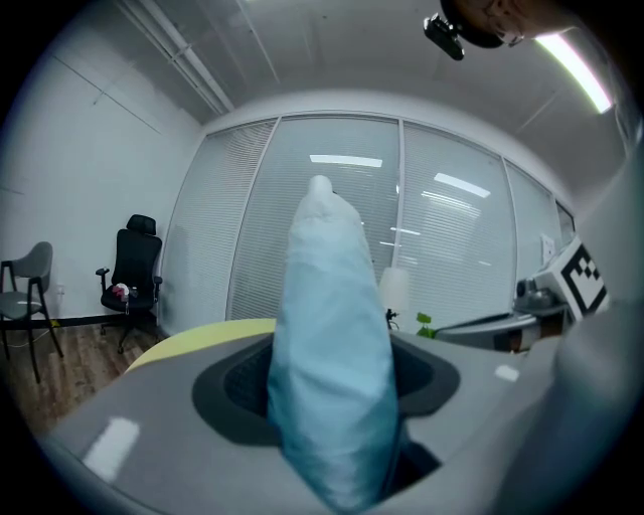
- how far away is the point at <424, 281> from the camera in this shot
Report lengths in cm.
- About 81.5 cm.
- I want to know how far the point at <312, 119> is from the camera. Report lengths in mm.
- About 1062 mm.
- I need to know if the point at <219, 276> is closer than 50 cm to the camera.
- No.
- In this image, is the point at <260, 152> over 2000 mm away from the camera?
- No.
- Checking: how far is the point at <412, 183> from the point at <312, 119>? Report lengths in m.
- About 1.018 m.
